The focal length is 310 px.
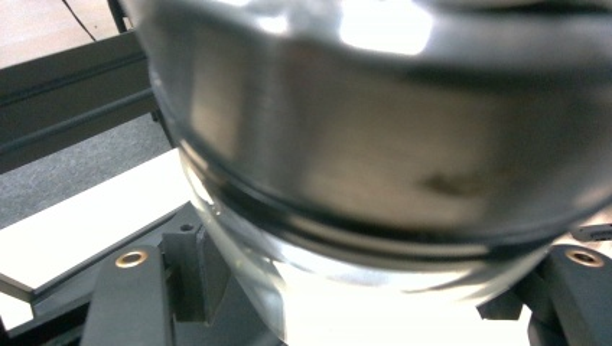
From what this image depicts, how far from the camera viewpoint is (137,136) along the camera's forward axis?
1300 mm

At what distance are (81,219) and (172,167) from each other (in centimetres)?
11.4

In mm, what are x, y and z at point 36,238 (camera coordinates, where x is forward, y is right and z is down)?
(339, -294, 71)

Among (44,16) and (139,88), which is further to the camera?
(44,16)

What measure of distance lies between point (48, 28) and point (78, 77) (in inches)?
52.51

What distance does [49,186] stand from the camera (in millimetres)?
1135

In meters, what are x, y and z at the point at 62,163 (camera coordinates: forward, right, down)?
(1.199, -0.940, -0.037)

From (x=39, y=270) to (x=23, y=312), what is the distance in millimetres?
43

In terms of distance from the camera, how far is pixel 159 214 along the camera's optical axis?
1.188 feet

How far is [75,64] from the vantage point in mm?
204

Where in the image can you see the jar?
(376, 144)

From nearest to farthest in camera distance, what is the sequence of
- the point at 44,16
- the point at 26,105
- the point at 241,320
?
the point at 26,105, the point at 241,320, the point at 44,16

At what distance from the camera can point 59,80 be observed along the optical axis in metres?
0.202

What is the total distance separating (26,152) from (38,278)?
18.0 centimetres

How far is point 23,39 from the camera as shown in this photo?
3.651ft

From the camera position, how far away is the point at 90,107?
223mm

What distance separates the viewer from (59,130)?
0.708 feet
